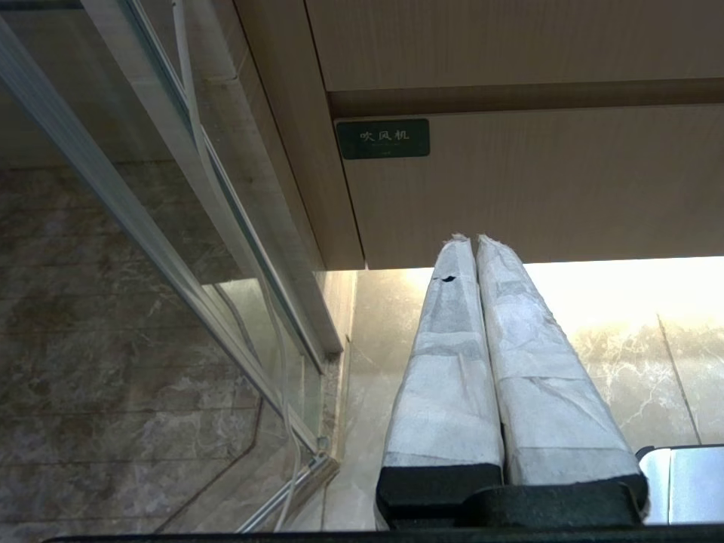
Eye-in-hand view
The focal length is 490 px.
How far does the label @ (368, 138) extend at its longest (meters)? 0.10 meters
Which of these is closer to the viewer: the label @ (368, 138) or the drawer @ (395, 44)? the drawer
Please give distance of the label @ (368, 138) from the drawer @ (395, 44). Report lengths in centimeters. 12 centimeters
